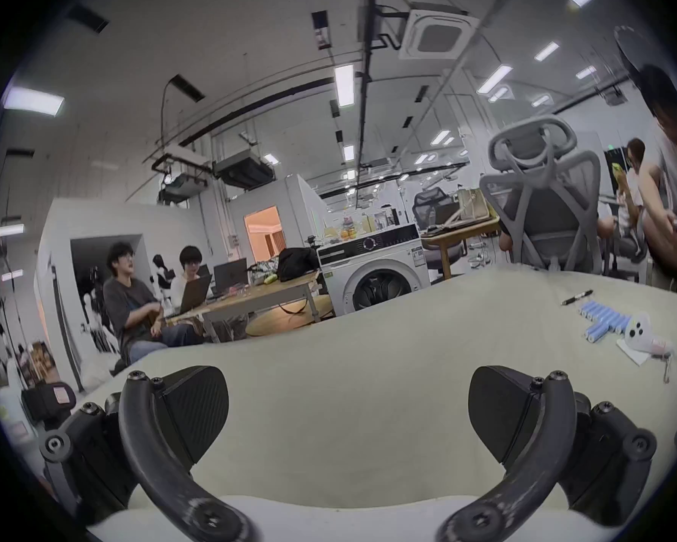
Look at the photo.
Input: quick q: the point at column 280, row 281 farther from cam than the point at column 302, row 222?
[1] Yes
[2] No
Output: [2] No
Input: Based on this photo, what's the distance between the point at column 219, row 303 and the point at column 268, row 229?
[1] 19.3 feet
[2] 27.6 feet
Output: [1] 19.3 feet
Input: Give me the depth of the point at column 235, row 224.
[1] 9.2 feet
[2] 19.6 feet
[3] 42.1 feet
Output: [2] 19.6 feet
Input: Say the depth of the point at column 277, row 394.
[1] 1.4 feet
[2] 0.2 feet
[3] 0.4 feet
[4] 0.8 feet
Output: [1] 1.4 feet
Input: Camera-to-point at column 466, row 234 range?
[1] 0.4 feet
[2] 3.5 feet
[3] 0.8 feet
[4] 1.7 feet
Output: [2] 3.5 feet
